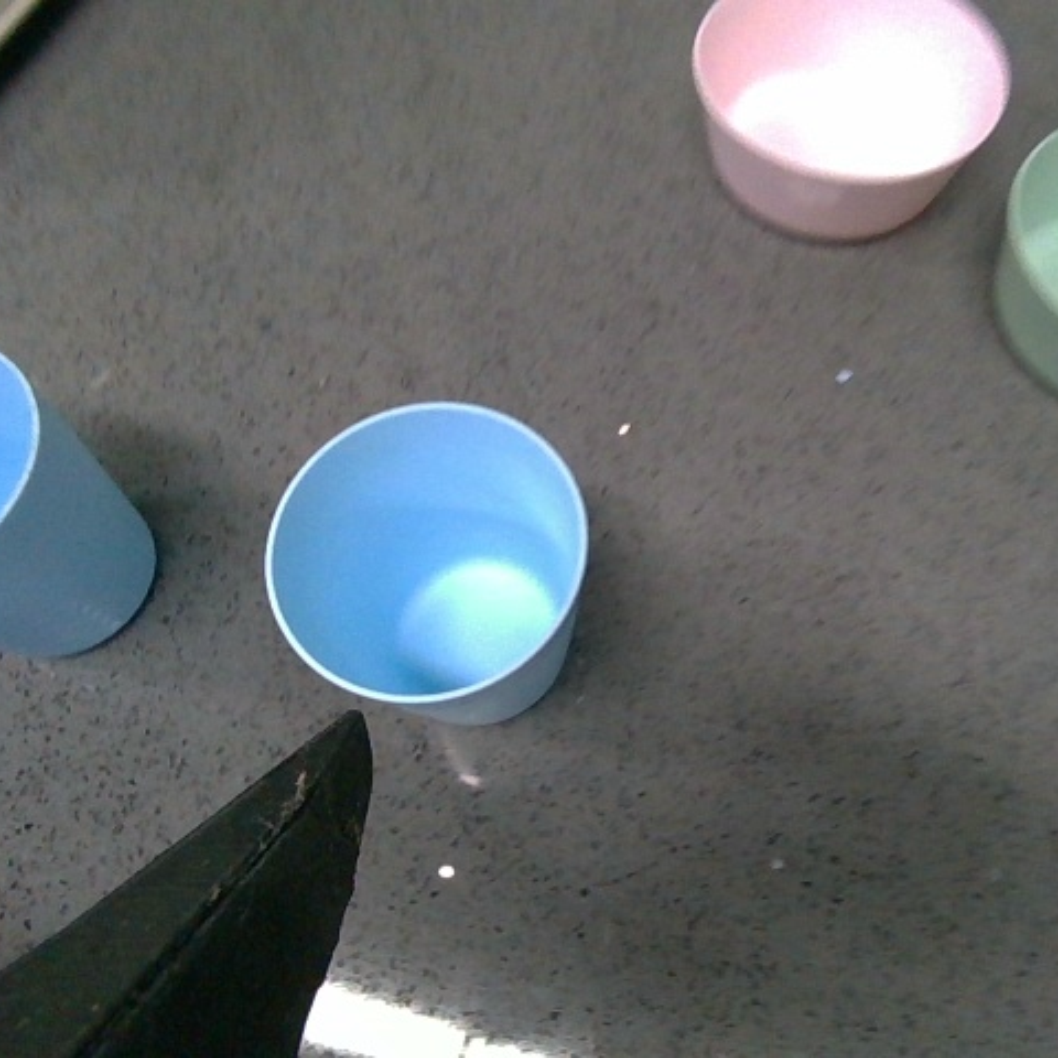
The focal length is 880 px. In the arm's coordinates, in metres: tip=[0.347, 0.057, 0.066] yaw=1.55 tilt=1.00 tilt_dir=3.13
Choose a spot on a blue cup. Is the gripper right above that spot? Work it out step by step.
Blue cup: at (428, 541)
Going straight down, the gripper lands at: (668, 888)
Offset right in the picture ≈ -0.074 m
Offset up in the picture ≈ 0.095 m
Picture right, in the arm's axes = (cos(yaw), sin(yaw)) = (cos(1.55), sin(1.55)) = (0.021, 1.000)
Picture up, in the arm's axes = (-sin(yaw), cos(yaw)) = (-1.000, 0.021)
Move = offset right × picture right + offset up × picture up = -0.074 × (0.021, 1.000) + 0.095 × (-1.000, 0.021) = (-0.097, -0.072) m
New position = tip + move = (0.347, 0.057) + (-0.097, -0.072) = (0.250, -0.015) m
Length of the move = √((-0.097)² + (-0.072)²) = 0.121 m
Lined up (within 0.02 m)? 0.121 ≥ 0.02, so no
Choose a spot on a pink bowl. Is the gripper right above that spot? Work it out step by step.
Pink bowl: at (849, 109)
Going straight down, the gripper lands at: (668, 888)
Offset right in the picture ≈ 0.078 m
Offset up in the picture ≈ 0.316 m
Picture right, in the arm's axes = (cos(yaw), sin(yaw)) = (cos(1.55), sin(1.55)) = (0.021, 1.000)
Picture up, in the arm's axes = (-sin(yaw), cos(yaw)) = (-1.000, 0.021)
Move = offset right × picture right + offset up × picture up = 0.078 × (0.021, 1.000) + 0.316 × (-1.000, 0.021) = (-0.314, 0.085) m
New position = tip + move = (0.347, 0.057) + (-0.314, 0.085) = (0.033, 0.142) m
Length of the move = √((-0.314)² + 0.085²) = 0.325 m
Lined up (within 0.02 m)? 0.325 ≥ 0.02, so no
